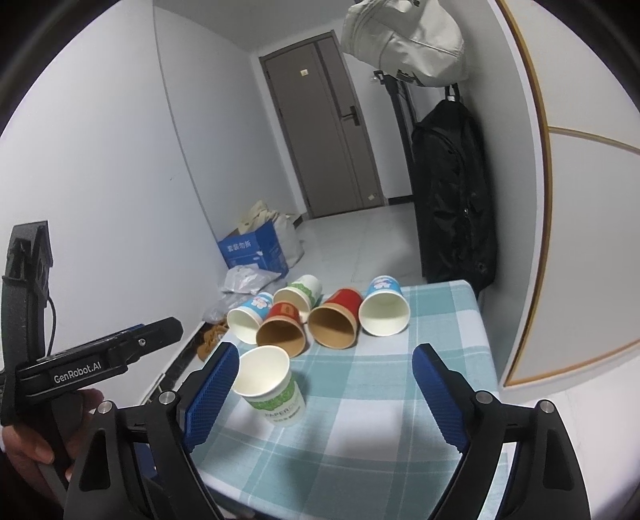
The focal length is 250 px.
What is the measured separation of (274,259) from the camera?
144.5 cm

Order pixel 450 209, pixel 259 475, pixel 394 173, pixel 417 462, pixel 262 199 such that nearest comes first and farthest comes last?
1. pixel 417 462
2. pixel 259 475
3. pixel 450 209
4. pixel 262 199
5. pixel 394 173

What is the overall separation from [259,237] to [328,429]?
1220mm

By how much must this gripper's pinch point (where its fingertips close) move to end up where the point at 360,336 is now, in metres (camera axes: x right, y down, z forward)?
(0.048, 0.049, 0.219)

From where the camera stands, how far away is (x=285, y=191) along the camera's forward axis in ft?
7.763

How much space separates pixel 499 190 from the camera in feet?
1.180

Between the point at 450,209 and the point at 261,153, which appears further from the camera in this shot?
the point at 261,153

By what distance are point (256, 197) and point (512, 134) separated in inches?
73.30

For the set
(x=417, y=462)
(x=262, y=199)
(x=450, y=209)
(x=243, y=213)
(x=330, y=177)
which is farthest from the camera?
(x=330, y=177)

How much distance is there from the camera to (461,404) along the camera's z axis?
64 millimetres

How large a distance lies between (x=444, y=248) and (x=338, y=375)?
33.6cm

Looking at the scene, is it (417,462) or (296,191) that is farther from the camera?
(296,191)

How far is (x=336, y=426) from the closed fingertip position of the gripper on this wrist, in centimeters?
15.9

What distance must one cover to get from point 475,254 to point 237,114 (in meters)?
2.028

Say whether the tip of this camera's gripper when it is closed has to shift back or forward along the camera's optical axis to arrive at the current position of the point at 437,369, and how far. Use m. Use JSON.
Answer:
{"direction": "back", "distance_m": 0.044}

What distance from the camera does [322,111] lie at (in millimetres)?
2027

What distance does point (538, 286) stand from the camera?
0.972ft

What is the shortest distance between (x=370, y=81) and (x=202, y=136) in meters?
1.609

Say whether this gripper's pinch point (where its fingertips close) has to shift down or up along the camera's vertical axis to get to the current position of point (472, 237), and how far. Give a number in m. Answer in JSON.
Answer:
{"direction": "up", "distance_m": 0.112}

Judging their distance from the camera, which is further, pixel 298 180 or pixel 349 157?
pixel 298 180

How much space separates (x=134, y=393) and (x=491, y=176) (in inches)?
53.68

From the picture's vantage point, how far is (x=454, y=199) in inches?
15.32

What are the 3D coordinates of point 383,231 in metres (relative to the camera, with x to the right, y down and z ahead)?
(0.431, -0.350, 1.823)

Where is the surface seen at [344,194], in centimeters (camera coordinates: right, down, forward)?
(18.4, -85.4, 244.5)

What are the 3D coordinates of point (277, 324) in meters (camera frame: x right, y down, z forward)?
(-0.078, 0.075, 0.385)

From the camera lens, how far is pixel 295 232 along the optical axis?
65.48 inches

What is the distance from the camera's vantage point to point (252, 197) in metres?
1.789
